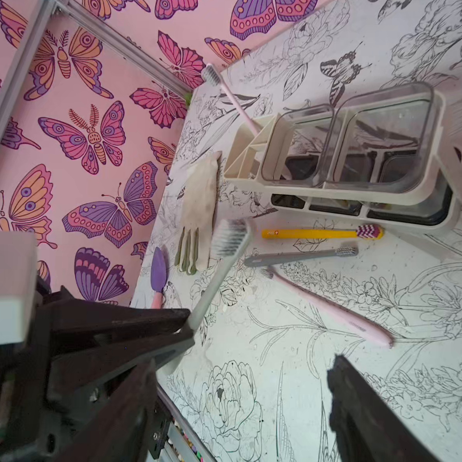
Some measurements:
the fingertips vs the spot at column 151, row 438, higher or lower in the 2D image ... Higher.
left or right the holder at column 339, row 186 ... Right.
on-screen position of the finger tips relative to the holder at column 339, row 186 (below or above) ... Below.
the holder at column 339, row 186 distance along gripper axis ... 0.160 meters.
